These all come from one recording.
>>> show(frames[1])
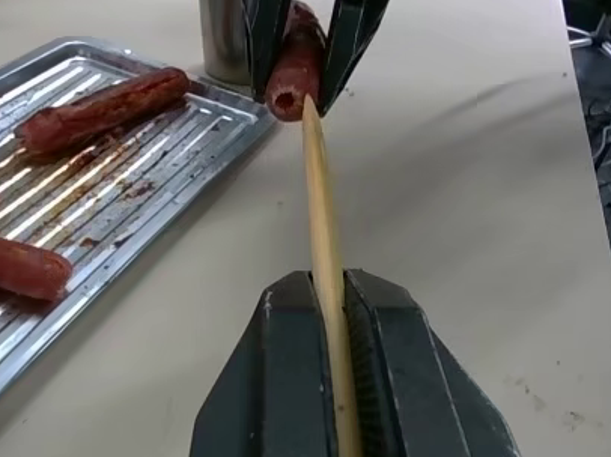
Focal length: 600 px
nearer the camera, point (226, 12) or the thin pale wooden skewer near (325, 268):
The thin pale wooden skewer near (325, 268)
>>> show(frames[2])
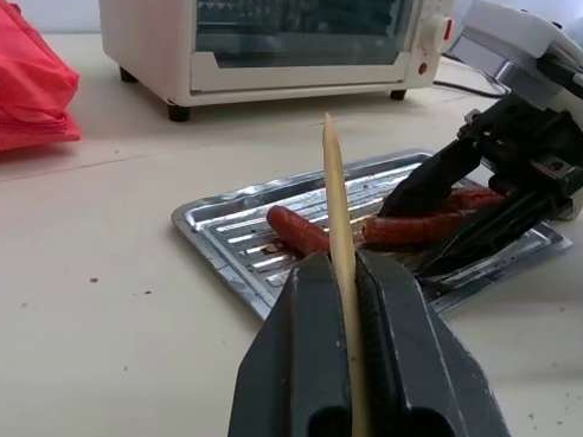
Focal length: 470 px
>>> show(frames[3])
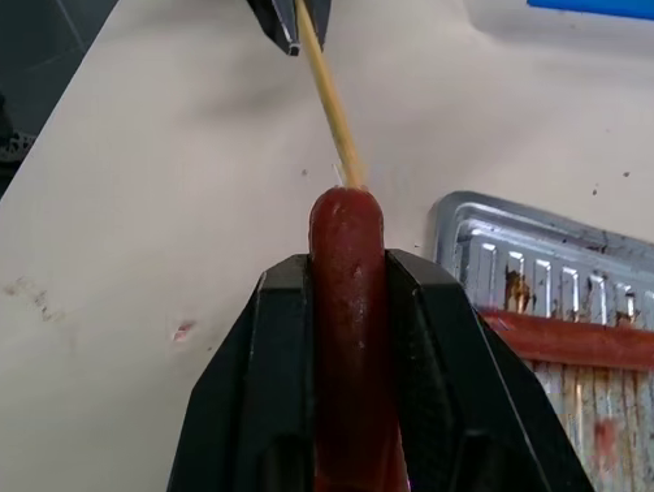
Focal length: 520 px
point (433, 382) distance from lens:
2.6 in
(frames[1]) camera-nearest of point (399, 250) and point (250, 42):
Point (250, 42)
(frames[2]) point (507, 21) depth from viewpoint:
8.0 in
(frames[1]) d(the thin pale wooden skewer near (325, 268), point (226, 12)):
10.2 in
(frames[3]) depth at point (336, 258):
3.5 in
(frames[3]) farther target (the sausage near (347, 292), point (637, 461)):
Point (637, 461)
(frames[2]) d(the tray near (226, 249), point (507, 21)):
6.9 in
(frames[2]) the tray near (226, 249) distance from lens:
9.9 in
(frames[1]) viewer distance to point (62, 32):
15.1 in
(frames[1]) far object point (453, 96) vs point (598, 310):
Point (453, 96)
